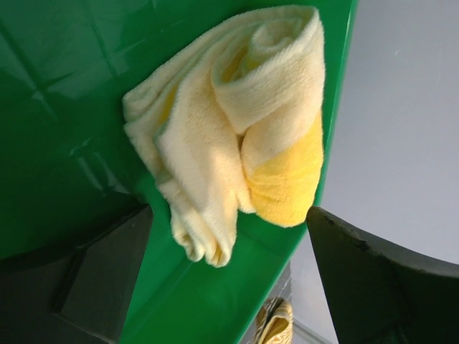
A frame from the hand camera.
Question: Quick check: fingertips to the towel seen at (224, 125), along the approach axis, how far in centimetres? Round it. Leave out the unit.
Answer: 3

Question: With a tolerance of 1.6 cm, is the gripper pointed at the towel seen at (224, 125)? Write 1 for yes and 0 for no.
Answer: 0

